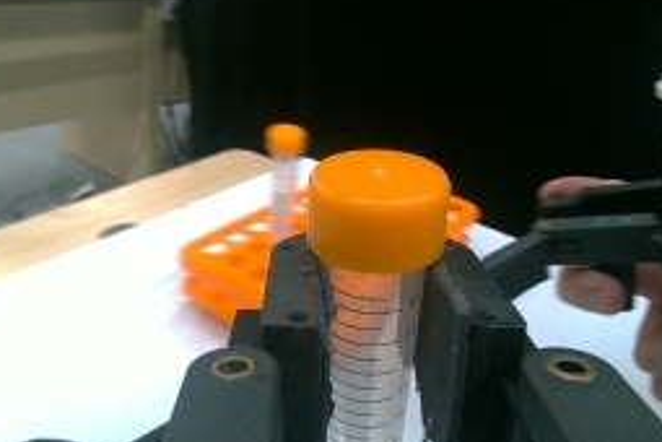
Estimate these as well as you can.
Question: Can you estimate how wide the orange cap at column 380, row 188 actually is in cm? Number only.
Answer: 2.2

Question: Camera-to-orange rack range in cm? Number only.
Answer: 37.4

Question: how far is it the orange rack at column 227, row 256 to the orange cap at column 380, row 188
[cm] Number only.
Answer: 29.2

